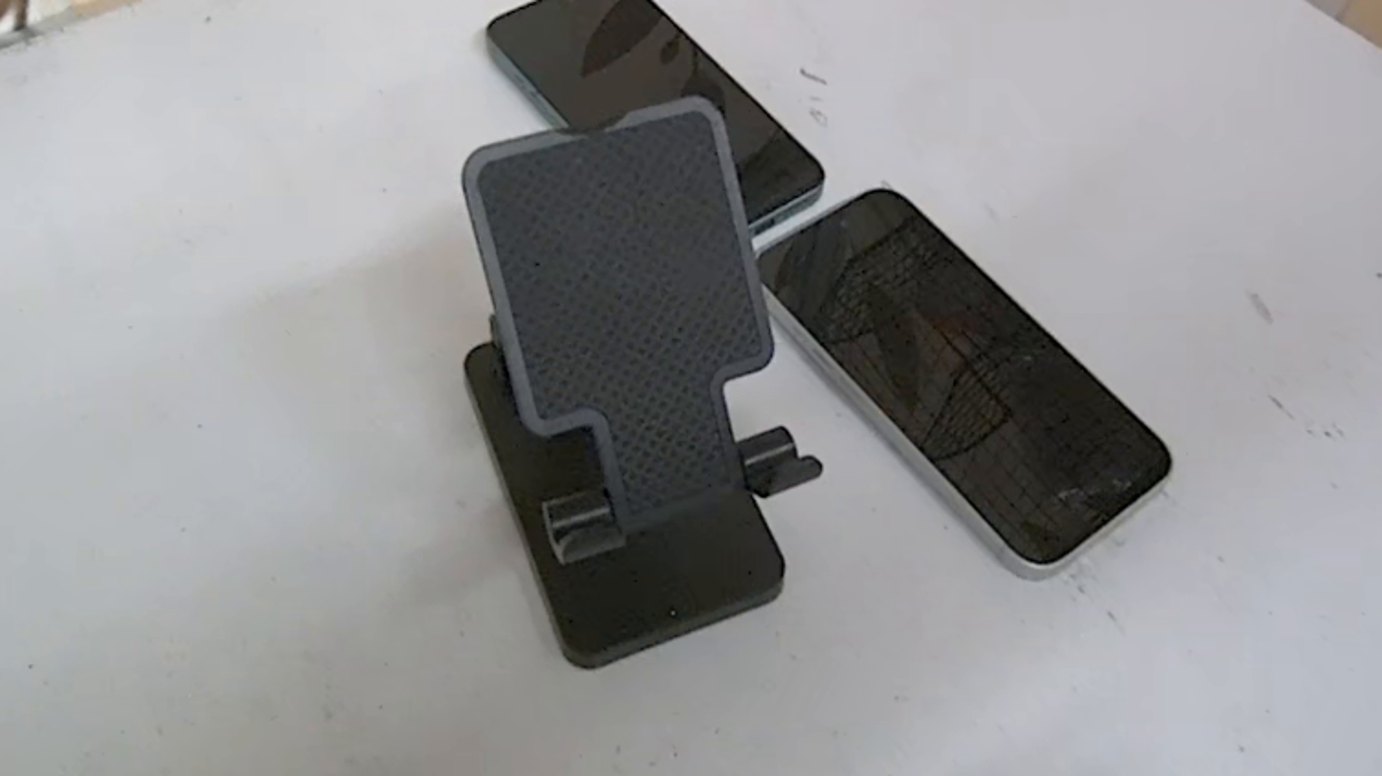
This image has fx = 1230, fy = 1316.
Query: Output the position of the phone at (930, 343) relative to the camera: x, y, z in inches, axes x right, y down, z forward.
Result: (2.9, -0.8, 16.4)
